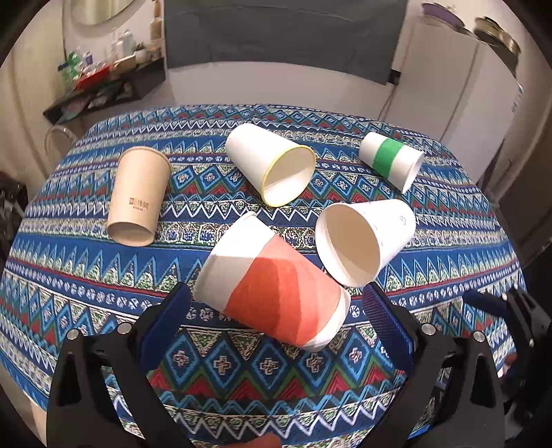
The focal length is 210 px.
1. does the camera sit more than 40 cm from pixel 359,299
No
